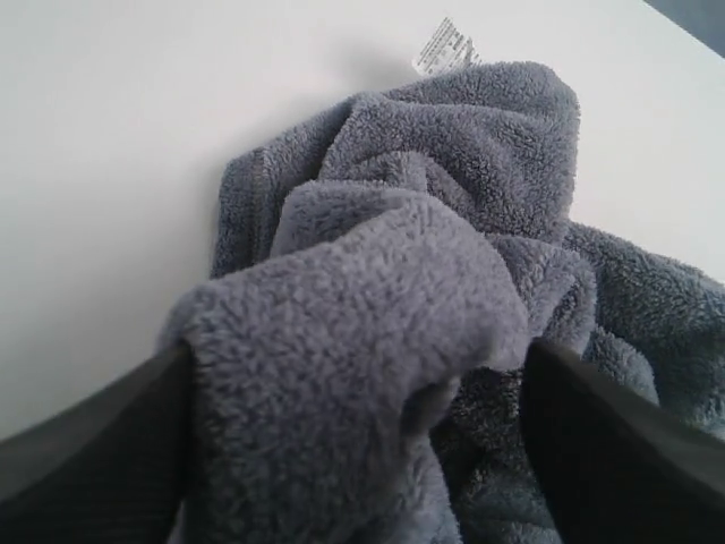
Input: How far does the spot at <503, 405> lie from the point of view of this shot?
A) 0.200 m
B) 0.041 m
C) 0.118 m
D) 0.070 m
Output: A) 0.200 m
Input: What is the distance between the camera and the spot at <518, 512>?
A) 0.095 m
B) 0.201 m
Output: B) 0.201 m
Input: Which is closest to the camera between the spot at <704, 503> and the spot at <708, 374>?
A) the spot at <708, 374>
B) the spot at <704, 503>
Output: B) the spot at <704, 503>
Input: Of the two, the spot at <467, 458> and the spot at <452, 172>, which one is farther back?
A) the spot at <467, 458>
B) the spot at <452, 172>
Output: B) the spot at <452, 172>
